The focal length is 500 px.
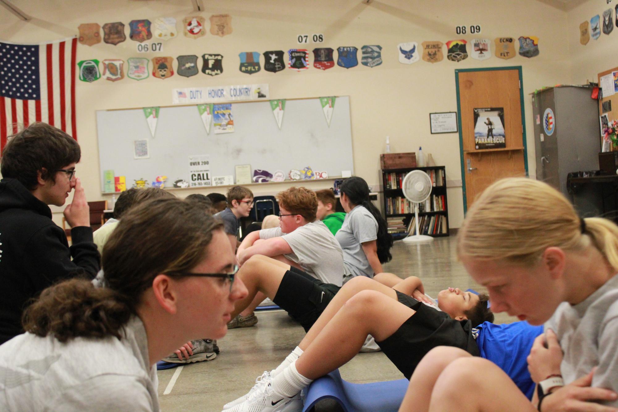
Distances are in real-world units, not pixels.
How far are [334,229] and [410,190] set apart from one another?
3918mm

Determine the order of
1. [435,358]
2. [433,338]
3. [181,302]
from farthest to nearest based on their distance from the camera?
[433,338] > [435,358] > [181,302]

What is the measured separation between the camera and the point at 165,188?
8633 mm

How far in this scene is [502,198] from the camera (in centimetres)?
109

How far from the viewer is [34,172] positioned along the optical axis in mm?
1911

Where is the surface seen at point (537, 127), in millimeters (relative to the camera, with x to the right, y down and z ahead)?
(4062, -1391, 8961)

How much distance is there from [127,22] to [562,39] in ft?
25.2

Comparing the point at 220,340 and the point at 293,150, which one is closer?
the point at 220,340

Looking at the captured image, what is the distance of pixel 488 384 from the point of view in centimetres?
121

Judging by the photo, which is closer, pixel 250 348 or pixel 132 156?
pixel 250 348

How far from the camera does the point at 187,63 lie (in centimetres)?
871

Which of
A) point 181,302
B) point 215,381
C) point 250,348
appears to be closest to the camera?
point 181,302

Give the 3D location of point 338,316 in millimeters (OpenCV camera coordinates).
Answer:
(109, 413, 1887)

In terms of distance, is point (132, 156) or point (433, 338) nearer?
point (433, 338)

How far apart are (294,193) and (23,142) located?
1.66 meters

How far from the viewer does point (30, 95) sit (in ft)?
25.6

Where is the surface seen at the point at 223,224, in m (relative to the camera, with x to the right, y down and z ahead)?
(-0.18, 0.04, 1.08)

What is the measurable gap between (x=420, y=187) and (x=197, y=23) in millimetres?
4726

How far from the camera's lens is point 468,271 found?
1.16 m

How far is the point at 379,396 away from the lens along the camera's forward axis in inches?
82.6

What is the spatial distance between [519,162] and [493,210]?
8.75 meters

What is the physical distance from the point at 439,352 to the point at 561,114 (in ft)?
26.6

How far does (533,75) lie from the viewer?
9.04m
